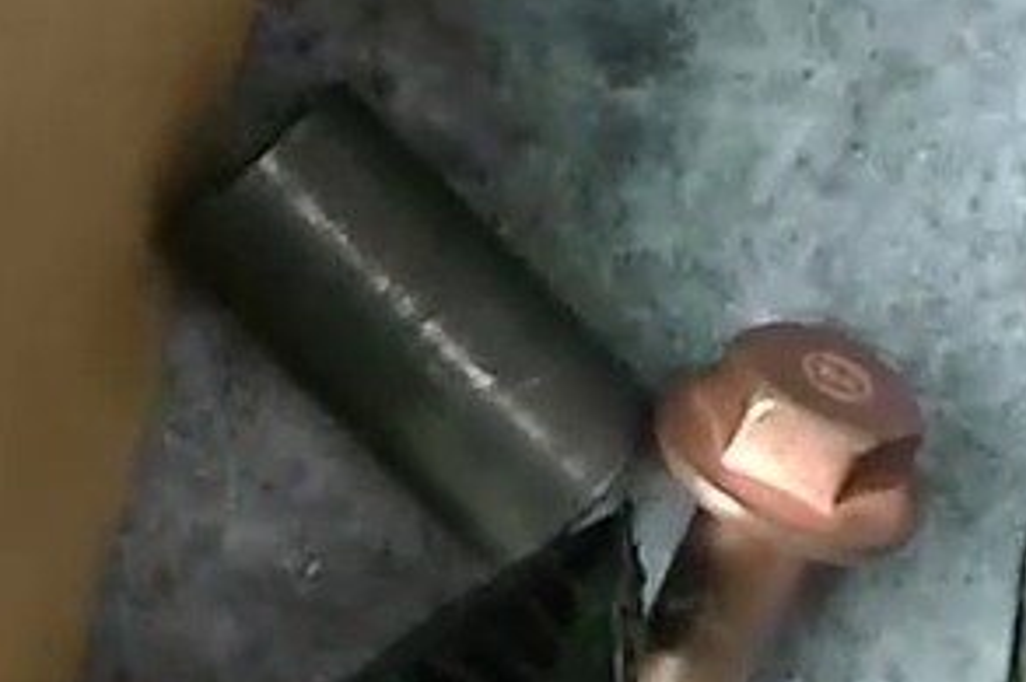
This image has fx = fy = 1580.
open gripper how much for the dark sleeve near (x=397, y=323) (centimetres)? Round it. Around 2 cm across.
What does the dark sleeve near (x=397, y=323) measure lengthwise (centimetres)? Round it. Roughly 3 cm at its longest.
Along the viewing direction, how far away is the copper bolt near (x=758, y=529) (centimetres)? Round it. Around 11 cm.
What's the camera depth reading for the dark sleeve near (x=397, y=323) (centimetres)? Round it. Looks like 11 cm.
